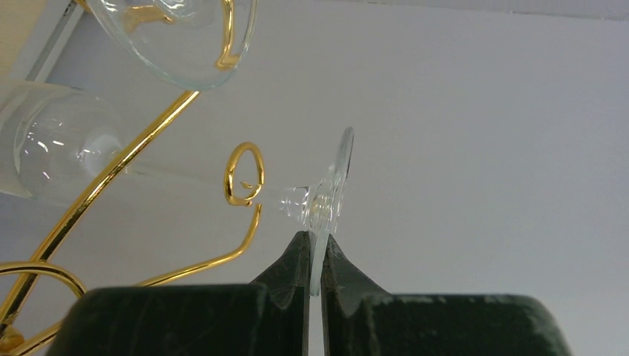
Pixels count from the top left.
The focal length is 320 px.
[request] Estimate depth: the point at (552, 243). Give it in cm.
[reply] 30.0 cm
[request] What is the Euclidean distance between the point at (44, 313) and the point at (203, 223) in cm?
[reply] 18.0 cm
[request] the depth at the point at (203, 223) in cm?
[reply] 33.3 cm
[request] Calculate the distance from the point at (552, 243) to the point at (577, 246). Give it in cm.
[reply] 2.3 cm
